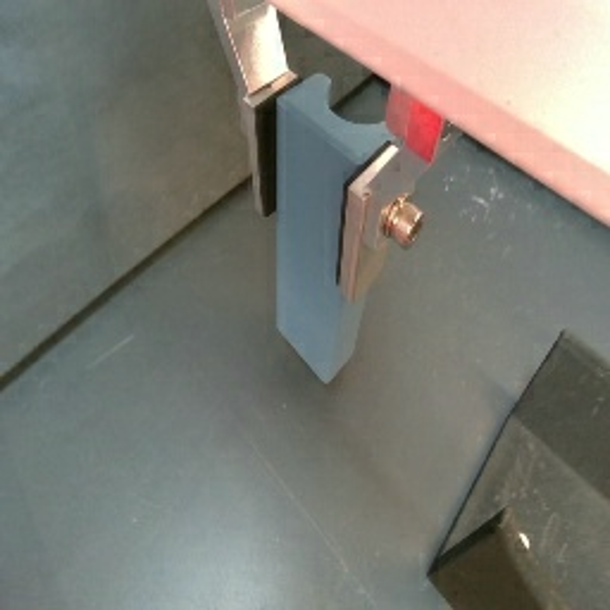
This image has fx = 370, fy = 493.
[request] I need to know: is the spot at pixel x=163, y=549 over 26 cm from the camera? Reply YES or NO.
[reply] NO
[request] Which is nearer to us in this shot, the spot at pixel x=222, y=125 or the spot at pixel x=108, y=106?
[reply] The spot at pixel x=108, y=106 is nearer.
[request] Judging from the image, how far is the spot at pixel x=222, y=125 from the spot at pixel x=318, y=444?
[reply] Approximately 17.7 cm.
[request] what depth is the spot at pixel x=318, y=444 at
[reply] I'd say 19.3 cm.
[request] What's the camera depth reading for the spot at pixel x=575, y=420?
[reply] It's about 17.7 cm away.
